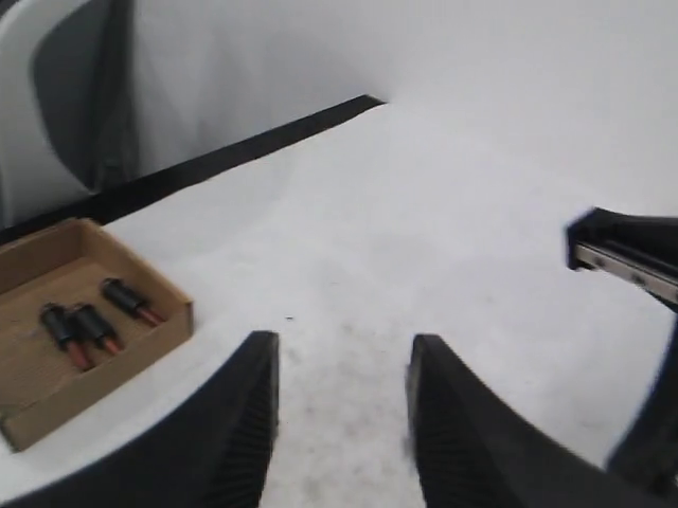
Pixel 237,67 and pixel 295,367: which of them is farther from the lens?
pixel 237,67
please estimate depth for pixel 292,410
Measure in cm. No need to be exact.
40
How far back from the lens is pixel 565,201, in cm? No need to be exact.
71
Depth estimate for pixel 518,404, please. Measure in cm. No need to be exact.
43
